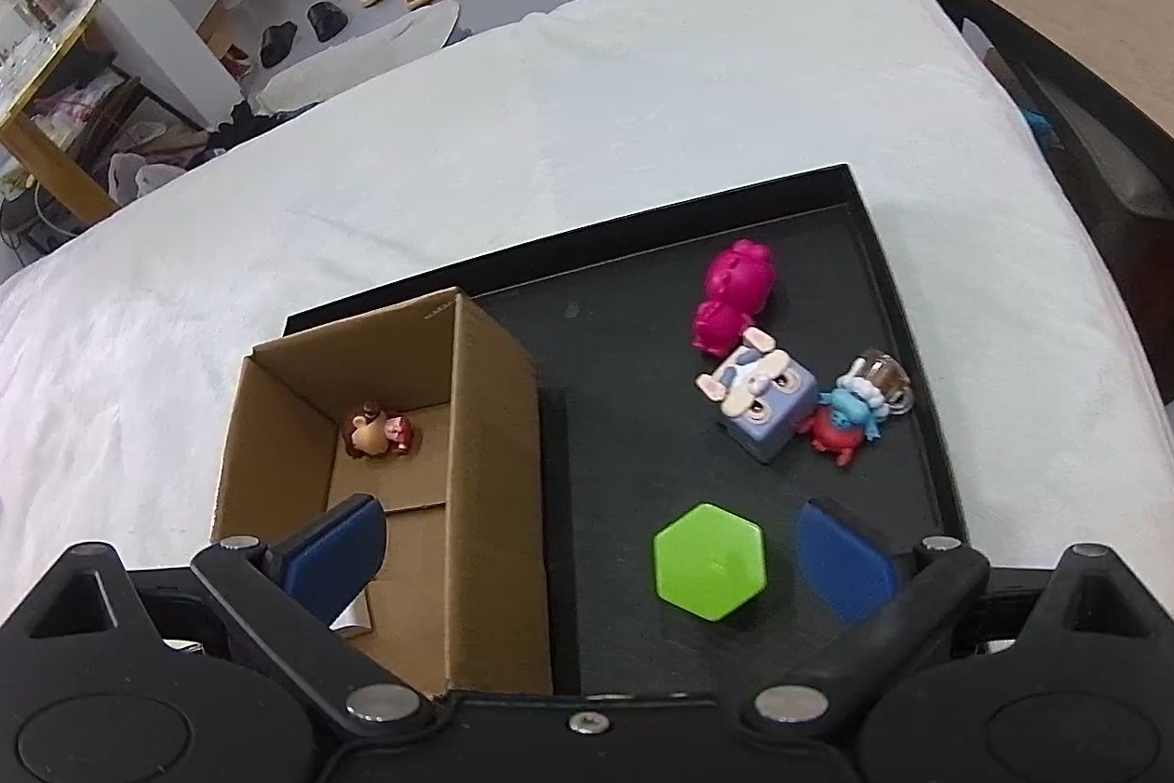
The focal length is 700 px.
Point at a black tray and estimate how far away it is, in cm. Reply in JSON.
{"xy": [603, 300], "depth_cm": 41.8}
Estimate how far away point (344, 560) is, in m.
0.11
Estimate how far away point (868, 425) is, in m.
0.32
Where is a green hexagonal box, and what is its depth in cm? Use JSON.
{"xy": [707, 557], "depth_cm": 27.2}
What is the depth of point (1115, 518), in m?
0.25
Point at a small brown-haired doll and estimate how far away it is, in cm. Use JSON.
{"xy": [371, 435], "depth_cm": 38.3}
